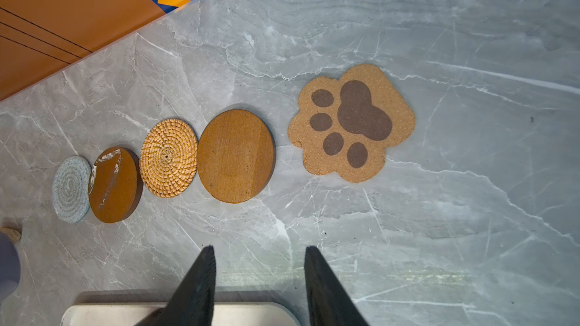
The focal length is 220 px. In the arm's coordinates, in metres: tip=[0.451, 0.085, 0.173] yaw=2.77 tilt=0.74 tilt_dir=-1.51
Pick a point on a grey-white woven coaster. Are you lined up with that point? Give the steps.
Grey-white woven coaster: at (71, 193)
Where the gripper would land, going straight down: (317, 212)
Error right in the picture ≈ -0.418 m
Error up in the picture ≈ 0.010 m
Picture right, in the arm's axes = (cos(yaw), sin(yaw)) = (cos(2.77), sin(2.77)) = (-0.932, 0.363)
Picture up, in the arm's axes = (-sin(yaw), cos(yaw)) = (-0.363, -0.932)
Move = error right × picture right + error up × picture up = -0.418 × (-0.932, 0.363) + 0.010 × (-0.363, -0.932) = (0.386, -0.161) m
New position = tip + move = (0.451, 0.085) + (0.386, -0.161) = (0.837, -0.076) m
Distance to move = √(0.386² + (-0.161)²) = 0.418 m
Lined up (within 0.02 m)? 0.418 ≥ 0.02, so no
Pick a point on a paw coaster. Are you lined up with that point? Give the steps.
Paw coaster: at (352, 123)
Where the gripper would land, going straight down: (317, 212)
Error right in the picture ≈ 0.041 m
Error up in the picture ≈ 0.089 m
Picture right, in the arm's axes = (cos(yaw), sin(yaw)) = (cos(2.77), sin(2.77)) = (-0.932, 0.363)
Picture up, in the arm's axes = (-sin(yaw), cos(yaw)) = (-0.363, -0.932)
Move = error right × picture right + error up × picture up = 0.041 × (-0.932, 0.363) + 0.089 × (-0.363, -0.932) = (-0.071, -0.068) m
New position = tip + move = (0.451, 0.085) + (-0.071, -0.068) = (0.380, 0.017) m
Distance to move = √((-0.071)² + (-0.068)²) = 0.098 m
Lined up (within 0.02 m)? 0.098 ≥ 0.02, so no
